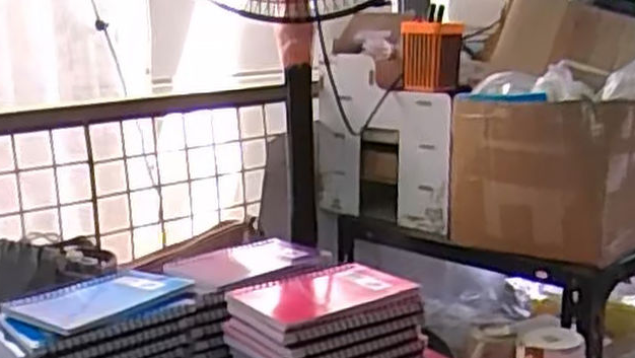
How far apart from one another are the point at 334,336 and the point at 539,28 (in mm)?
745

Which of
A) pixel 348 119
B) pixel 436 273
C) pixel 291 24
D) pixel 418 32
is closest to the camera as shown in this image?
pixel 291 24

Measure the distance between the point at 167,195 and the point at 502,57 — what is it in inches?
21.52

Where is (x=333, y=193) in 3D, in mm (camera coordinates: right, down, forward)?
(26, 24, 1374)

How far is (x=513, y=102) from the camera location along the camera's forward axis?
3.503 feet

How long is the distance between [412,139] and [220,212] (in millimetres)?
323

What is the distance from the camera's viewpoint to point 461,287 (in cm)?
161.5

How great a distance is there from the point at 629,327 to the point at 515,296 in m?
0.355

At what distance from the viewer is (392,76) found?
4.304ft

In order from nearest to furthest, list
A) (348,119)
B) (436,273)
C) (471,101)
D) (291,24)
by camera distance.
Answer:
1. (291,24)
2. (471,101)
3. (348,119)
4. (436,273)

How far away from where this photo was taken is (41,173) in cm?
109.4

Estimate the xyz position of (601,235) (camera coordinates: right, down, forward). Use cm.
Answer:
(35.2, 7.1, 104.1)

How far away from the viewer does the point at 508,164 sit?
3.591 ft

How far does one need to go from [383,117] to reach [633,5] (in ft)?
1.266

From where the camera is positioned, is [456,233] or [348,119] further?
[348,119]

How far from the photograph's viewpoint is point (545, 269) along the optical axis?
1064mm

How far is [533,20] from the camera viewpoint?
117.8 cm

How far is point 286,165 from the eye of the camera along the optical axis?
128.3cm

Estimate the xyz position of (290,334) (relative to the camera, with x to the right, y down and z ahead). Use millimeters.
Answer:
(-19, 108, 563)

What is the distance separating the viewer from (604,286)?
1.075 metres

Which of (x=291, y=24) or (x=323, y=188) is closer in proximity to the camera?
(x=291, y=24)

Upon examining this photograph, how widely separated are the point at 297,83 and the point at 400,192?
28.3 centimetres
